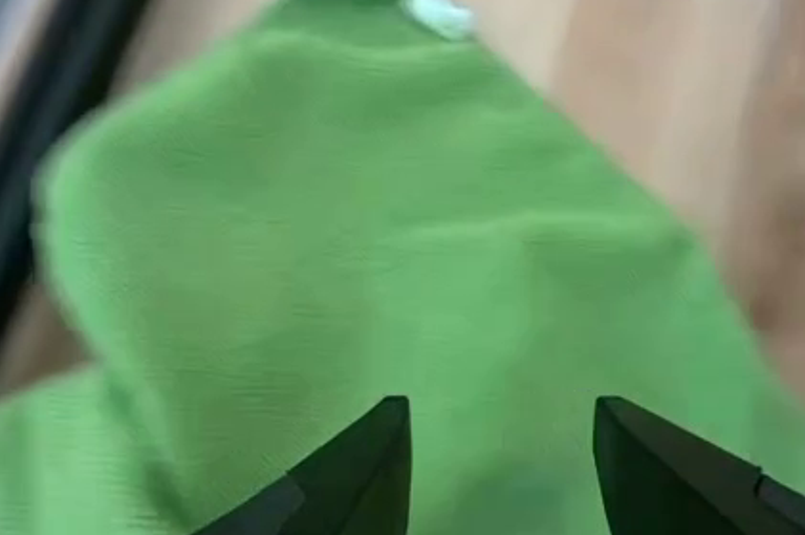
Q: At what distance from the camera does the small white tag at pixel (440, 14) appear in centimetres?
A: 21.7 cm.
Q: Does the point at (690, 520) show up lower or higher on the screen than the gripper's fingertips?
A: Lower.
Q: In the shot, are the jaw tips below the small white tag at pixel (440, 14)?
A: Yes.
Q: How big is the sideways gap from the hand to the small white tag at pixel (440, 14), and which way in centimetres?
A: Left by 1.4 cm.
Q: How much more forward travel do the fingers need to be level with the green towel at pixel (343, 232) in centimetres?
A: 10.0 cm.
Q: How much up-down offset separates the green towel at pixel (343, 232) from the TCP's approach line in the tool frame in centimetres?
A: Up by 1.2 cm.
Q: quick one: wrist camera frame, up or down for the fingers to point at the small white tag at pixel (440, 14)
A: Up.
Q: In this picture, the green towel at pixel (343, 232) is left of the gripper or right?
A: Left.
